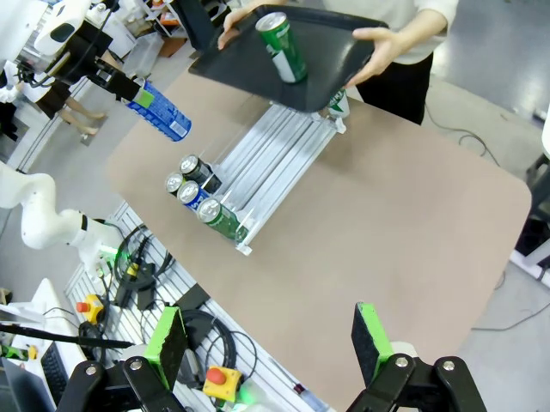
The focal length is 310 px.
Camera distance of the spot at [94, 108] (centimetres)?
Answer: 322.7 cm.
Does the spot at [383, 134] fall at a range of less than 90 cm from the camera?
Answer: Yes.
Which has the lower depth value, the spot at [493, 21] or the spot at [161, 309]?
Answer: The spot at [161, 309].
What is the depth value of the spot at [277, 392] (centimetres)?
Answer: 67.2 cm.
Depth-wise, the spot at [247, 96] or the spot at [516, 94]: which comes first?
Answer: The spot at [247, 96].
Q: distance between the spot at [383, 134] and the spot at [247, 96] (centimetres)?
Answer: 42.8 cm.
distance the spot at [493, 21] and the spot at [516, 94]
(Unit: centimetres)
Answer: 89.8 cm.
how far apart the spot at [277, 392] and the spot at [94, 108]
(Unit: centimetres)
Answer: 379.3 cm.
